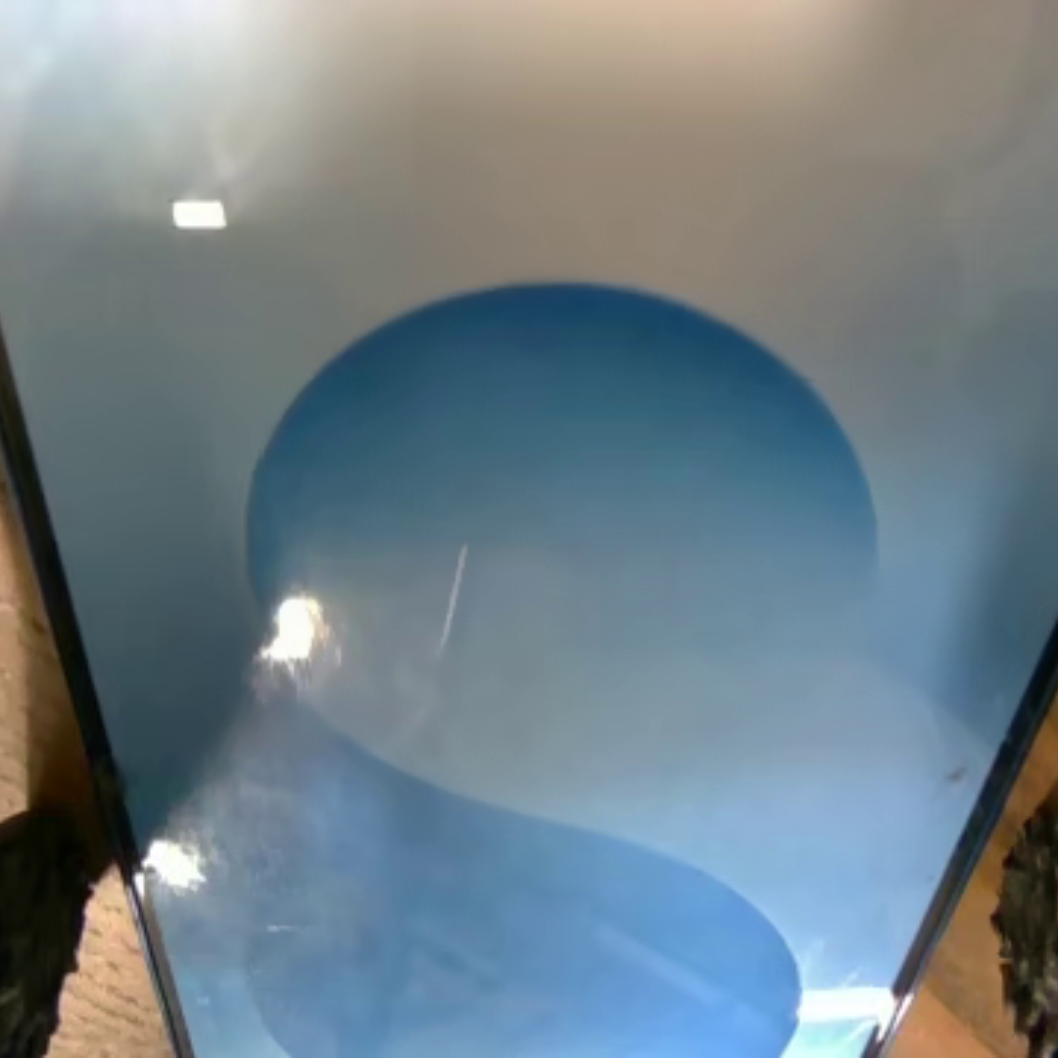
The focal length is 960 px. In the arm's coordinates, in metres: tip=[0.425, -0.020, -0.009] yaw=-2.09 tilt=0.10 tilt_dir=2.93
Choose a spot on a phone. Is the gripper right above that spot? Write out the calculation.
Phone: pixel (592, 348)
Spot straight below the gripper: (541, 868)
Gap right in the image ≈ 0.003 m
Gap up in the image ≈ 0.058 m
Image right, in the arm's axes = (cos(yaw), sin(yaw)) = (cos(-2.09), sin(-2.09)) = (-0.496, -0.868)
Image up, in the arm's axes = (-sin(yaw), cos(yaw)) = (0.868, -0.496)
Move = gap right × image right + gap up × image up = 0.003 × (-0.496, -0.868) + 0.058 × (0.868, -0.496) = (0.049, -0.031) m
Goal = tip + move = (0.425, -0.020) + (0.049, -0.031) = (0.474, -0.051) m
Length of the move = √(0.049² + (-0.031)²) = 0.058 m
Lined up (within 0.02 m)? 0.058 ≥ 0.02, so no
